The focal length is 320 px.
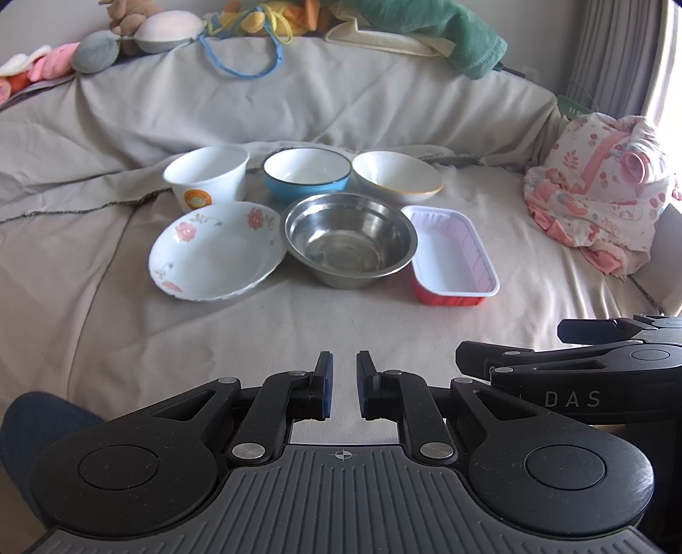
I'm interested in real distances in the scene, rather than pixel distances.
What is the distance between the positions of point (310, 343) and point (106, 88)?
698 mm

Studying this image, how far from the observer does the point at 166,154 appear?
596 millimetres

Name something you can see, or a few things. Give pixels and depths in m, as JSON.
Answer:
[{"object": "steel bowl", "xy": [349, 239], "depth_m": 0.469}, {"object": "blue bowl", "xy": [307, 172], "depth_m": 0.532}, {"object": "yellow-rimmed white bowl", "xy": [395, 174], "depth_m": 0.561}, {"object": "floral plate", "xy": [214, 256], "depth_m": 0.419}, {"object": "bed", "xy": [342, 323], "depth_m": 0.368}, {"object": "green towel", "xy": [449, 33], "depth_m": 0.522}]

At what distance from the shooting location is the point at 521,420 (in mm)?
65

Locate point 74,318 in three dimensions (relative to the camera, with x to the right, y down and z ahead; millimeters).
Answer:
(-381, 52, 331)

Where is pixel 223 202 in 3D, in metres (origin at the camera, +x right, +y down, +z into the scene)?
(-0.181, -0.121, 0.452)

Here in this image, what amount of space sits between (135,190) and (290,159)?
343 millimetres

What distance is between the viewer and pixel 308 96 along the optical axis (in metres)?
0.612

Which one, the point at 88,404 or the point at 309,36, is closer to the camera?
the point at 88,404

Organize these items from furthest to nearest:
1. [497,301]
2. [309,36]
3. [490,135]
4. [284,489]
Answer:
[490,135] → [309,36] → [497,301] → [284,489]

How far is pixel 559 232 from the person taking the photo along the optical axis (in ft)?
1.761

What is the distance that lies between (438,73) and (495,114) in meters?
0.208

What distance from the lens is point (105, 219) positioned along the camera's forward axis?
1.590ft

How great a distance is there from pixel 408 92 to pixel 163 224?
606mm

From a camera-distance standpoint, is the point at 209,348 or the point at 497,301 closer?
the point at 209,348

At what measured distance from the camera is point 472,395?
0.273 ft

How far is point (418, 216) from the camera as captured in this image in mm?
484

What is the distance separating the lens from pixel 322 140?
691 millimetres
